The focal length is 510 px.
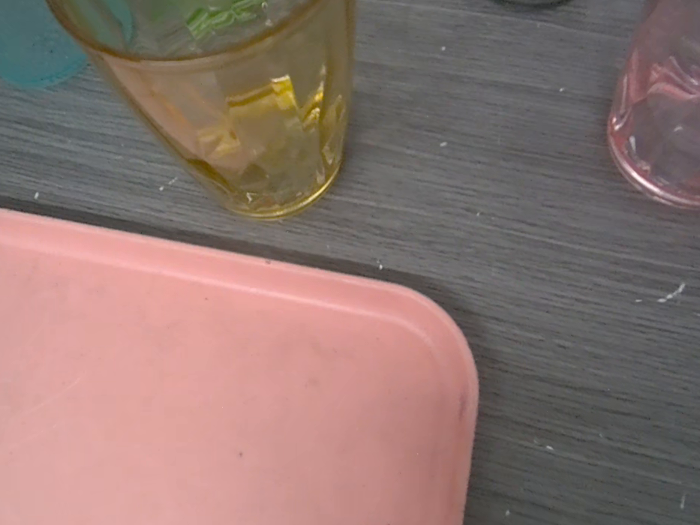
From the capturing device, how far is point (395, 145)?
21.5 cm

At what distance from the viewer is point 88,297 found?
0.20m

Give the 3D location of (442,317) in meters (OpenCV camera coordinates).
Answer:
(0.032, 0.019, 0.175)

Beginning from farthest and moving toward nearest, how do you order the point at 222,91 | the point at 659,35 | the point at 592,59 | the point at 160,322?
the point at 592,59 > the point at 160,322 > the point at 659,35 > the point at 222,91

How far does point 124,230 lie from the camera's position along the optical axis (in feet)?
0.69

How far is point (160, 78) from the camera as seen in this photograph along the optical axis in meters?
0.12

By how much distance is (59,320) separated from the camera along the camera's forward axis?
0.643ft

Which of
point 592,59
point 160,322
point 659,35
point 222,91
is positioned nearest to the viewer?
point 222,91

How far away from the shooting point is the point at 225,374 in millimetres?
182

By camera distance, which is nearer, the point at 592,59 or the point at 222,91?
the point at 222,91

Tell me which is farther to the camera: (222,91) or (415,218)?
(415,218)

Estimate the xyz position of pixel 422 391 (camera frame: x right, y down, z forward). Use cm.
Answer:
(2.6, 4.3, 17.3)

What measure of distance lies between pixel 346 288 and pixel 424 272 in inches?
1.23

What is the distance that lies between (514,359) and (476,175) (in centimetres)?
7.2

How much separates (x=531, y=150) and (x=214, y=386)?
152mm

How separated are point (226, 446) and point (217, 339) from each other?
0.04 meters

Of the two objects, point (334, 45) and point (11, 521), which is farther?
point (11, 521)

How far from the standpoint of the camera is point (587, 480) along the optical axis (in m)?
0.16

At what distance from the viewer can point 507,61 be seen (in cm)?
22.7

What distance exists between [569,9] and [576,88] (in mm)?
40

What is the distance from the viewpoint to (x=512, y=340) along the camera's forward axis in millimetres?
179

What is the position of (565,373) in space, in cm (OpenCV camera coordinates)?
(7.6, 3.7, 17.3)
